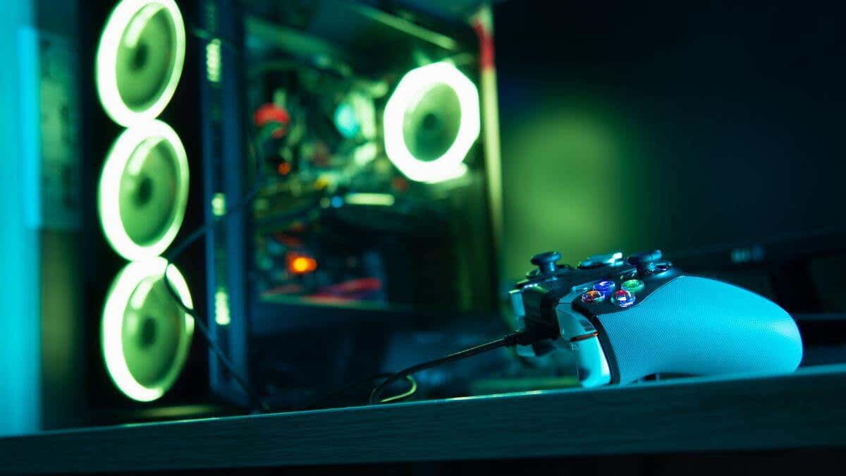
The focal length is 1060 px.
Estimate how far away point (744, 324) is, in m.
0.471
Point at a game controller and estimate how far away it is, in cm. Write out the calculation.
Pixel: (650, 321)
Opposite edges: (512, 300), (799, 341)
Size in pixels = √((799 - 512)² + (341 - 300)²) = 290 px
Real size ≈ 13.3 cm
Distance = focal length × real size / size in pixels = 1060 × 13.3 / 290 = 48.6 cm
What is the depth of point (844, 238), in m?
0.685
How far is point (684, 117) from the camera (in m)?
0.769
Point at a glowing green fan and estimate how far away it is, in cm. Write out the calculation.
Pixel: (144, 328)
Opposite edges: (141, 400), (149, 259)
Size in pixels = √((149 - 141)² + (400 - 259)²) = 141 px
Real size ≈ 10.1 cm
Distance = focal length × real size / size in pixels = 1060 × 10.1 / 141 = 75.9 cm
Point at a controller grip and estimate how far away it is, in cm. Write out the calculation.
Pixel: (701, 332)
Opposite edges: (605, 333), (798, 332)
Size in pixels = √((798 - 605)² + (333 - 332)²) = 193 px
Real size ≈ 8.7 cm
Distance = focal length × real size / size in pixels = 1060 × 8.7 / 193 = 47.8 cm
